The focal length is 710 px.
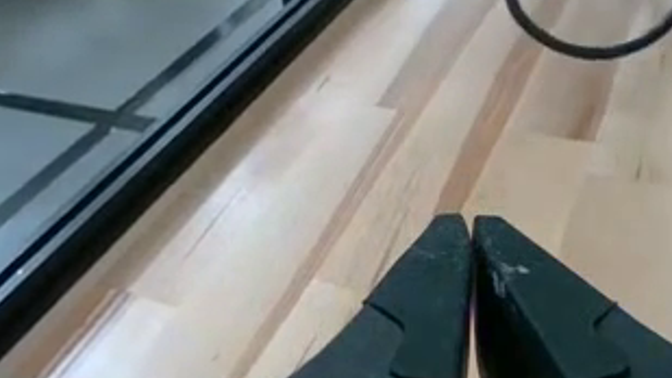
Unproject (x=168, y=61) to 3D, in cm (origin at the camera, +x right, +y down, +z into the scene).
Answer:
(-55.4, -42.9, 239.7)

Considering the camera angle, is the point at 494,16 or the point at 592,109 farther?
the point at 494,16

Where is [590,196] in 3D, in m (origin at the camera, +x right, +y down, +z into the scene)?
(0.107, 0.003, 0.287)

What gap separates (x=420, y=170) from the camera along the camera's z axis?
1.055ft

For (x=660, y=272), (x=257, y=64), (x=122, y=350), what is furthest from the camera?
(x=257, y=64)

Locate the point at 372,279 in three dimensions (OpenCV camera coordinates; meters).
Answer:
(0.015, 0.034, 0.277)

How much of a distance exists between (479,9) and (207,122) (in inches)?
7.33

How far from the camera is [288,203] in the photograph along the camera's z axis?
321 millimetres

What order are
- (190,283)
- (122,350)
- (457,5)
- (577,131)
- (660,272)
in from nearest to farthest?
(660,272) → (122,350) → (190,283) → (577,131) → (457,5)

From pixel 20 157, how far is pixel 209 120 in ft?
6.266

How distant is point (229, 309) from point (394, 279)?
20.7 cm

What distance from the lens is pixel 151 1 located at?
283.4 centimetres

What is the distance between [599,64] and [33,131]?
2120mm

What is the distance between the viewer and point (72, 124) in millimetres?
2182

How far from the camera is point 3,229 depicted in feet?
6.067

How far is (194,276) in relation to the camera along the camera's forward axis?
297mm

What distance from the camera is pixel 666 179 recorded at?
286 millimetres

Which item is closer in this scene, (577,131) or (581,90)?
(577,131)

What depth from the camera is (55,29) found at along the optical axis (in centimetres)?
277.5

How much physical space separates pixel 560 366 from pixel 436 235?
0.036m

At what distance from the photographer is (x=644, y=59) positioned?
35.6 cm

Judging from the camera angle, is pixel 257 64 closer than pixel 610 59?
No

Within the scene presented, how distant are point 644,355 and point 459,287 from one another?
2.2cm
